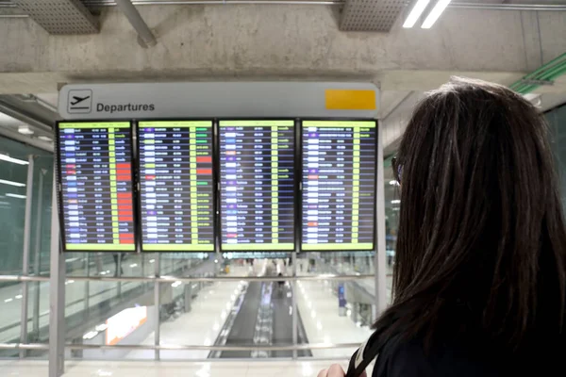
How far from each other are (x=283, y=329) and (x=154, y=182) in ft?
29.8

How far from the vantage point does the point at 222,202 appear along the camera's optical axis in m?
2.81

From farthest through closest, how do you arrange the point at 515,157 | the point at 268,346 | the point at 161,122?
the point at 268,346, the point at 161,122, the point at 515,157

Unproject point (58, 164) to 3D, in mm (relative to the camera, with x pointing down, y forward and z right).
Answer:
(-211, 2842, -1967)

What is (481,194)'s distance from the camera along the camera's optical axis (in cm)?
58

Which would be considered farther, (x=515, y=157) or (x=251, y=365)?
(x=251, y=365)

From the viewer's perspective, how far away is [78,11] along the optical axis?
2.72m

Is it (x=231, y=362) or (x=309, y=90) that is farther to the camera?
(x=231, y=362)

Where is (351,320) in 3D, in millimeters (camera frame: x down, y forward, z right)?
(2989, 7301, 1542)

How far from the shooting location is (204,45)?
2.97 metres

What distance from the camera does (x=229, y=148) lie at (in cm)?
280

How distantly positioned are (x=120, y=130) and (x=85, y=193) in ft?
2.09

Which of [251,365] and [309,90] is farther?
[251,365]

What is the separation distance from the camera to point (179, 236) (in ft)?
9.21

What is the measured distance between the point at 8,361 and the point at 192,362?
2252mm

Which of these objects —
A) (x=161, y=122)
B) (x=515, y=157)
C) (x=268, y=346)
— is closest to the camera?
(x=515, y=157)

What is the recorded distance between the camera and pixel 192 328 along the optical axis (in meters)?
6.70

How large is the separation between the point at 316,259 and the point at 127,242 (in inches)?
177

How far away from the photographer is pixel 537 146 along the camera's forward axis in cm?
60

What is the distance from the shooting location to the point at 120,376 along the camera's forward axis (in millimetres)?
3277

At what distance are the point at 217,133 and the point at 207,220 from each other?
756mm

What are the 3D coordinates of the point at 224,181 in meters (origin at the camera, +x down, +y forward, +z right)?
(-0.06, 2.80, -0.50)

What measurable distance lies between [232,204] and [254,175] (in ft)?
1.01
